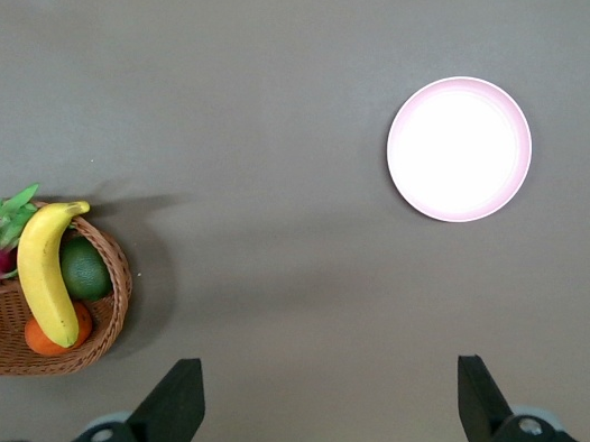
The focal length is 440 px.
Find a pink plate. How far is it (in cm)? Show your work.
Position in the image: (460, 137)
Edges: (459, 76), (459, 221)
Span in pixels = 221 - 76 = 145 px
Real span ≈ 19.7 cm
Depth = focal length · real span / span in pixels = 440 · 19.7 / 145 = 59.8 cm
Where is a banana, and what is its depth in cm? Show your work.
Position in the image: (38, 246)
Edges: (44, 333), (55, 203)
Span in pixels = √((55 - 44)² + (333 - 203)²) = 130 px
Real span ≈ 16.7 cm
Depth = focal length · real span / span in pixels = 440 · 16.7 / 130 = 56.5 cm
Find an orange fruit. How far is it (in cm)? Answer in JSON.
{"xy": [40, 344], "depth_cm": 57.0}
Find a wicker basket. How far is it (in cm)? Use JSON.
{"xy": [16, 358], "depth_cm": 61.6}
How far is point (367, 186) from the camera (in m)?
0.620
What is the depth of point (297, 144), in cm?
61.4
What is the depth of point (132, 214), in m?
0.633
